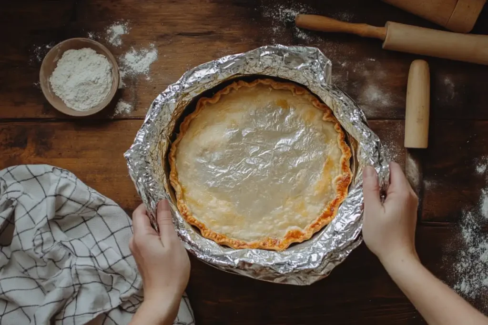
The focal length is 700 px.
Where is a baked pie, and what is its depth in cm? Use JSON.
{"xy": [259, 165], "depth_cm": 94.8}
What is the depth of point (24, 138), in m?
0.99
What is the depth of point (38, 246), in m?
0.94
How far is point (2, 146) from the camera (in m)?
0.99
